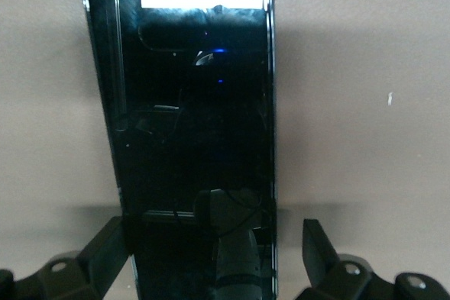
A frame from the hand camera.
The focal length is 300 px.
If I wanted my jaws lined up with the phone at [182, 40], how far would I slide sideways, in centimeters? 1.1 left
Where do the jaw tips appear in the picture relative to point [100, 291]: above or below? above
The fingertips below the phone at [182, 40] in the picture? yes
